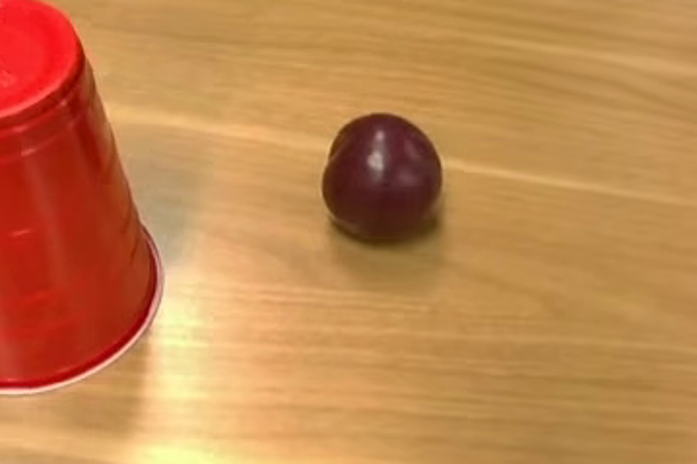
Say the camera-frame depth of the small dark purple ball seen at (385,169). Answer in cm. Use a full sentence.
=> From where the picture was taken, the small dark purple ball seen at (385,169) is about 30.5 cm away.
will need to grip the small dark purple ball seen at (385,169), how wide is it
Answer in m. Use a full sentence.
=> The width across the small dark purple ball seen at (385,169) works out to 0.049 m.
